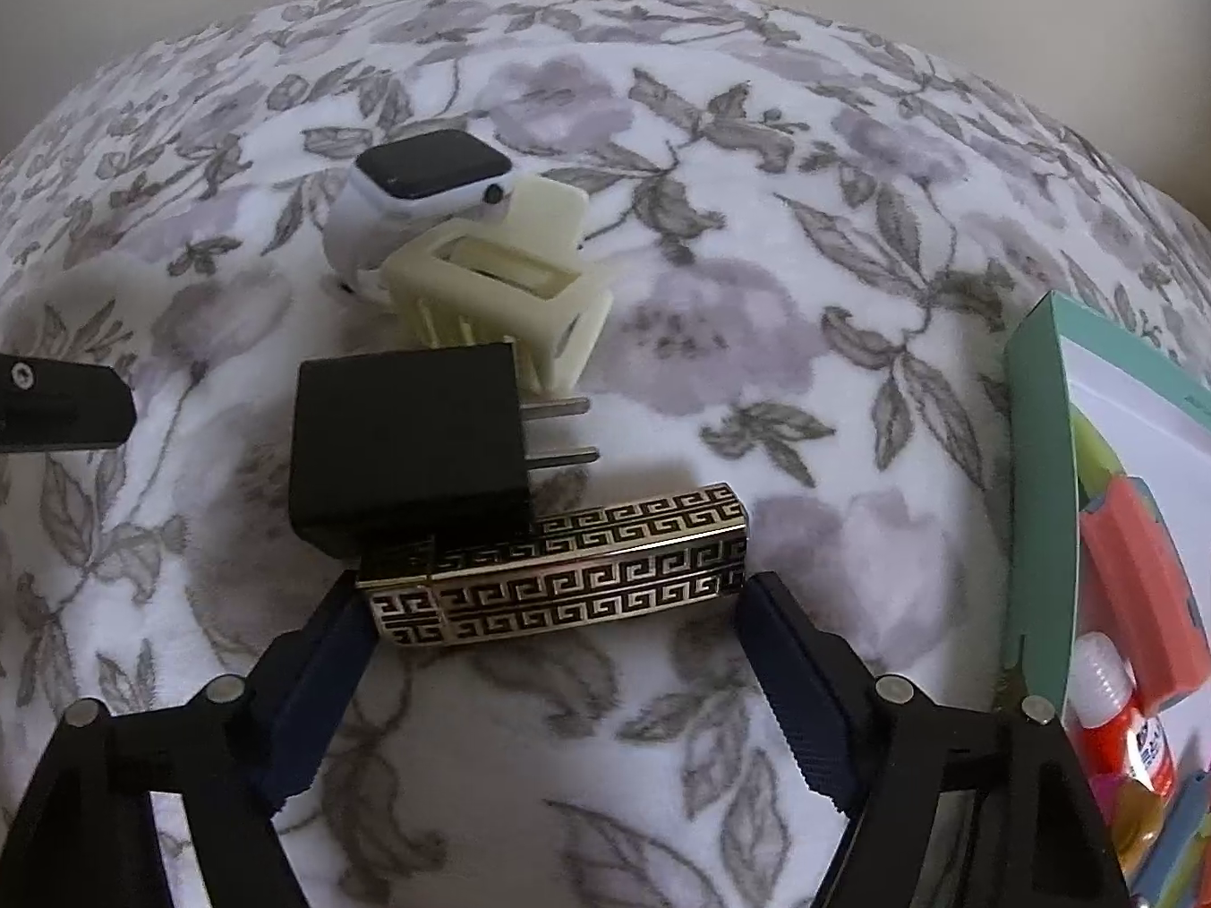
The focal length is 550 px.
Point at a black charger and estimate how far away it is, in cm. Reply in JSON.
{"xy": [408, 446], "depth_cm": 10.9}
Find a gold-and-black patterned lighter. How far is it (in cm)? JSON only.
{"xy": [560, 567], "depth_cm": 10.4}
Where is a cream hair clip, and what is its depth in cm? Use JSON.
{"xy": [502, 298], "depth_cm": 12.3}
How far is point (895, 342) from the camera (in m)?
0.14
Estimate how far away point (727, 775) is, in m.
0.10
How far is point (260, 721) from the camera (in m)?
0.07
